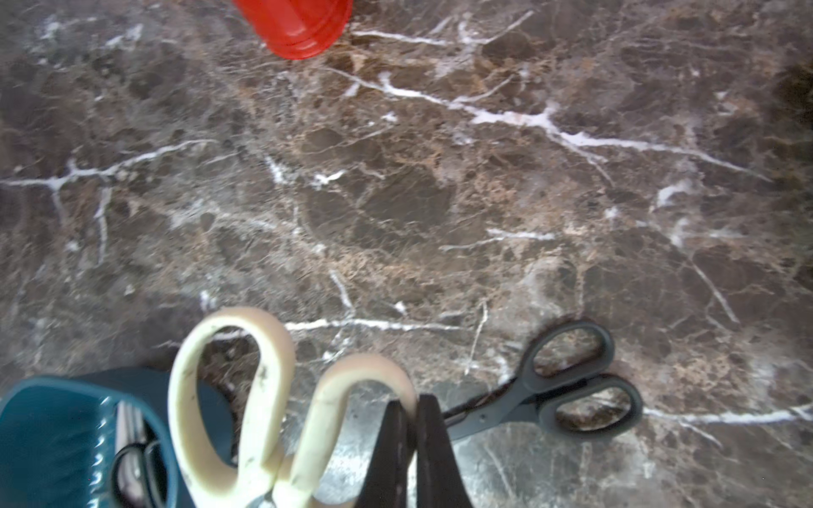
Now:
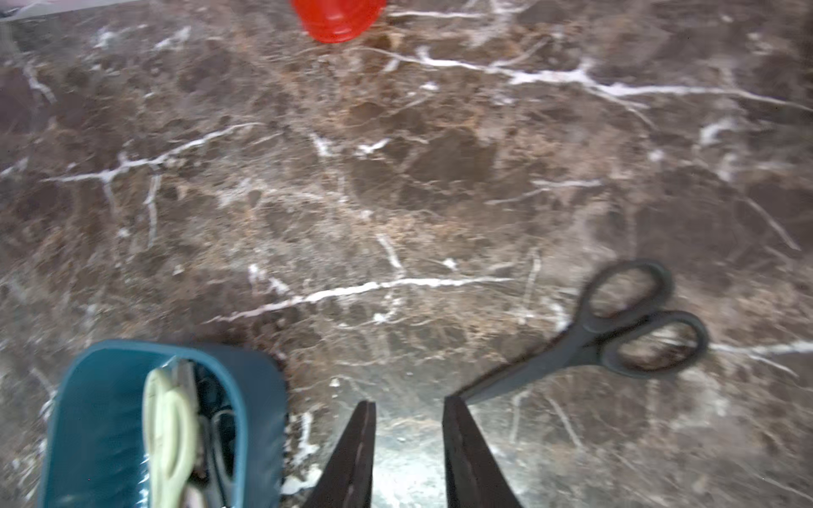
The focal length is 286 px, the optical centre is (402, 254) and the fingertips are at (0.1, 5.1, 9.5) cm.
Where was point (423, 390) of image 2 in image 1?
[367, 433]
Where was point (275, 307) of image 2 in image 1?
[225, 336]
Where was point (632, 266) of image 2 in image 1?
[576, 326]
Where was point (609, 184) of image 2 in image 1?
[563, 239]
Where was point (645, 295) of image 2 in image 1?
[587, 355]
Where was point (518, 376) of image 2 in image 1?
[458, 427]
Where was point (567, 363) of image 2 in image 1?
[504, 419]
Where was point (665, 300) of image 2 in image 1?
[605, 363]
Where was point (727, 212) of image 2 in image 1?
[674, 278]
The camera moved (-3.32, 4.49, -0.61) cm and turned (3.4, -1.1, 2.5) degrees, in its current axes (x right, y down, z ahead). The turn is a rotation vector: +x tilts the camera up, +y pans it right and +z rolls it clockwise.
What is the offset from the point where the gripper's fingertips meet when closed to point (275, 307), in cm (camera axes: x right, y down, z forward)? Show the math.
In image 1: (225, 336)
Lens distortion: small
Corrected for the turn = (225, 336) rotated by (-3.4, 1.1, -2.5) degrees = (233, 361)
Parallax in y = 361 - 307 = 54 px
Pixels from centre = 361 - 254 = 107 px
Depth = (focal length * move down - pixels from centre * move ahead) / parallax = (286 * 4.49 - 107 * (-0.61)) / 54 = (1284.14 - (-65.27)) / 54 = 1349.41 / 54 = 25.0 cm
Right of the camera ~ -11.2 cm
Down from the camera ~ 4.3 cm
Offset = (right, down, depth) - fingertips = (-11.2, 4.3, 25.0) - (0.1, 5.1, 9.5) = (-11.3, -0.8, 15.5) cm
Would the fingertips close on that exact spot? no
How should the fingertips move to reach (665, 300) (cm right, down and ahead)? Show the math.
In image 1: (605, 363)
Lens distortion: small
Corrected for the turn = (605, 363) rotated by (-3.4, 1.1, -2.5) degrees = (624, 375)
Parallax in y = 375 - 300 = 75 px
Pixels from centre = 375 - 254 = 121 px
Depth = (focal length * move down - pixels from centre * move ahead) / parallax = (286 * 4.49 - 121 * (-0.61)) / 75 = (1284.14 - (-73.81)) / 75 = 1357.95 / 75 = 18.1 cm
Right of the camera ~ 16.7 cm
Down from the camera ~ 2.7 cm
Offset = (right, down, depth) - fingertips = (16.7, 2.7, 18.1) - (0.1, 5.1, 9.5) = (16.6, -2.4, 8.6) cm
Would the fingertips close on that exact spot? no
